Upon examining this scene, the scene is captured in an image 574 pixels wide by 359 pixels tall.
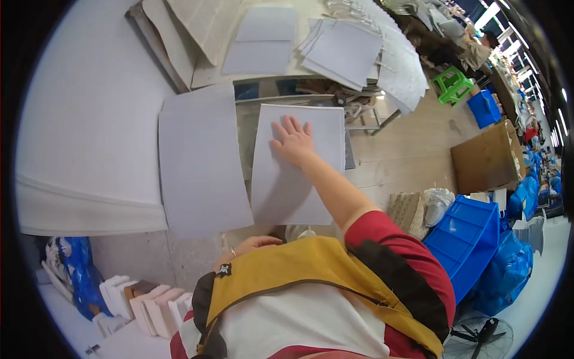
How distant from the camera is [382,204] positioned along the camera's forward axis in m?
1.31

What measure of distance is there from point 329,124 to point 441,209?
1087 millimetres

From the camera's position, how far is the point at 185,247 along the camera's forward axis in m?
1.10

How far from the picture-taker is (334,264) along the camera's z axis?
0.751 feet

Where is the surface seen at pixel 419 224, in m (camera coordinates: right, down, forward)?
(0.850, 0.333, 1.027)

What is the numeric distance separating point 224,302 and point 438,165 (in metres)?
2.48

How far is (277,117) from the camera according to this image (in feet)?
1.78

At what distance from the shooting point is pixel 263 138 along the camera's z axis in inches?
20.89

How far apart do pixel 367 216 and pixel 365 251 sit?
101 mm

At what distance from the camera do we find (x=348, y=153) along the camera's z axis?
0.54 m

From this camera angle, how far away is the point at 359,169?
1352mm

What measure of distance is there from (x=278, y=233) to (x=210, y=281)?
0.93 metres

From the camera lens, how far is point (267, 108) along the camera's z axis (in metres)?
0.54

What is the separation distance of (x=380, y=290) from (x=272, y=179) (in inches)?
15.69

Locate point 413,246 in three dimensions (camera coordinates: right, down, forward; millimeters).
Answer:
(165, 99, 206)

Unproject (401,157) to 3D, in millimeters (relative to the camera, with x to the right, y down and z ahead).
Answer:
(1027, -182, 1579)

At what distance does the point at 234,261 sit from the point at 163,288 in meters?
1.27

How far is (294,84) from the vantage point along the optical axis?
1141 millimetres
